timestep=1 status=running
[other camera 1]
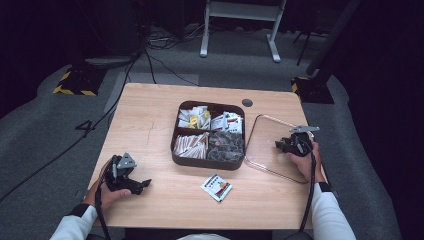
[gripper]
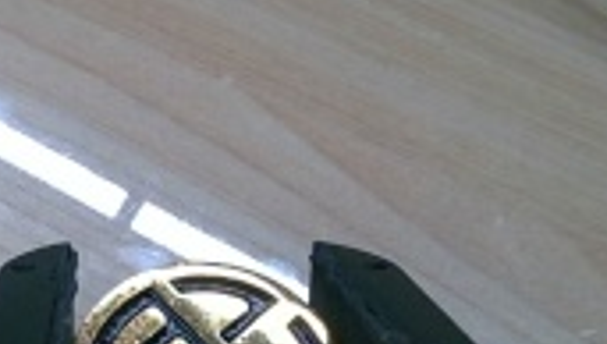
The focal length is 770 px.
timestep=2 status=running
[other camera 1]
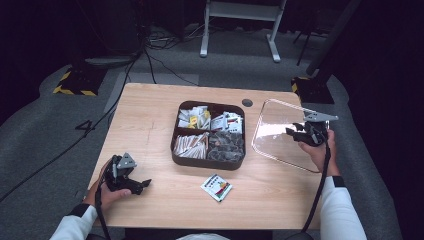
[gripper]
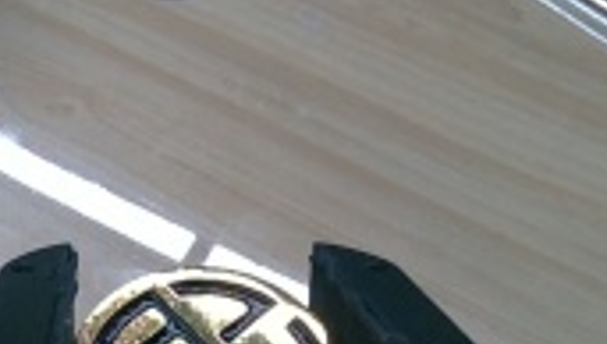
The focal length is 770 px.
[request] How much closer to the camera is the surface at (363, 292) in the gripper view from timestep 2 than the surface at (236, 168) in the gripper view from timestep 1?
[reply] 4.9 cm
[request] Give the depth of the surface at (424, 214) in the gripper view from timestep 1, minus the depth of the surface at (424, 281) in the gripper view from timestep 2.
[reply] -11.6 cm
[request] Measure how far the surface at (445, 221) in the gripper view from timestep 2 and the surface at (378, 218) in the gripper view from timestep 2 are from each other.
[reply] 2.3 cm
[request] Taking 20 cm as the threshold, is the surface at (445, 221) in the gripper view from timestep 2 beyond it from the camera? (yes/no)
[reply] yes
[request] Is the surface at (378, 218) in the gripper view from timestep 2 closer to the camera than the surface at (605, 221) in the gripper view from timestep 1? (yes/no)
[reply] no
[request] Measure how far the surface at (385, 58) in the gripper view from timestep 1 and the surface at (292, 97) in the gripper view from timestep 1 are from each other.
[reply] 2.1 cm
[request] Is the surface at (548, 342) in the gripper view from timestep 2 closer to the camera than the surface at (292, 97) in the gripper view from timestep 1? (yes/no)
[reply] no
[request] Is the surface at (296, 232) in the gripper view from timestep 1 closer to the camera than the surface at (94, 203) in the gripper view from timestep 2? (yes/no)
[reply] yes
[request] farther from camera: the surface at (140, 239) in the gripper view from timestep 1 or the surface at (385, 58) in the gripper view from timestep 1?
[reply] the surface at (385, 58) in the gripper view from timestep 1
